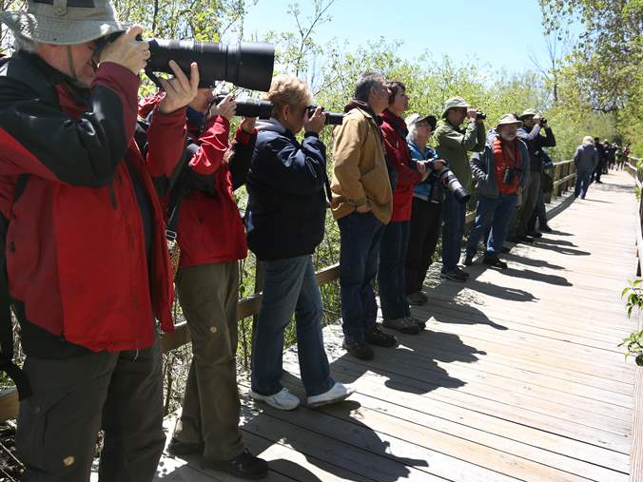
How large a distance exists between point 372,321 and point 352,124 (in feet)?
4.75

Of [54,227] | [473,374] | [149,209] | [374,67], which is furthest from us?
[374,67]

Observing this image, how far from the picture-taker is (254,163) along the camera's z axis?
3.05 m

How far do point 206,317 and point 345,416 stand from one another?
1.22 meters

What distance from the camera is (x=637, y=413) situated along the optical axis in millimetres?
3646

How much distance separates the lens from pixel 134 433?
6.55 ft

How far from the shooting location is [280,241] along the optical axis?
122 inches

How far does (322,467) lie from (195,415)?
63cm

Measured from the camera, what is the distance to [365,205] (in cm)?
399

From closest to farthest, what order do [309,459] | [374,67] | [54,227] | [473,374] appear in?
[54,227]
[309,459]
[473,374]
[374,67]

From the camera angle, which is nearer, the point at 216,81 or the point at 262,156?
the point at 216,81

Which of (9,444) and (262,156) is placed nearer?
(262,156)

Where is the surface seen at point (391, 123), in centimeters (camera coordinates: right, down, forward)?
(50, -84, 448)

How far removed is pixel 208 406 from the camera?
8.84 feet

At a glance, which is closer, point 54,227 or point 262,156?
point 54,227

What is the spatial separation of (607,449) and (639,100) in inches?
629

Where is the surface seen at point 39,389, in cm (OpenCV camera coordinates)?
(-75, 39, 167)

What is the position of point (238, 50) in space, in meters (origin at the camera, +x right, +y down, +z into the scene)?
(-0.27, -0.62, 2.06)

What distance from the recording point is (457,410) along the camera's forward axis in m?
3.64

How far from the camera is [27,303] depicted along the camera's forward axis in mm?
1649

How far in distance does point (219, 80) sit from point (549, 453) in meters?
2.45

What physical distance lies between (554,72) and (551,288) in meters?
18.1

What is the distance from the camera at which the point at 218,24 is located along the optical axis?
721cm
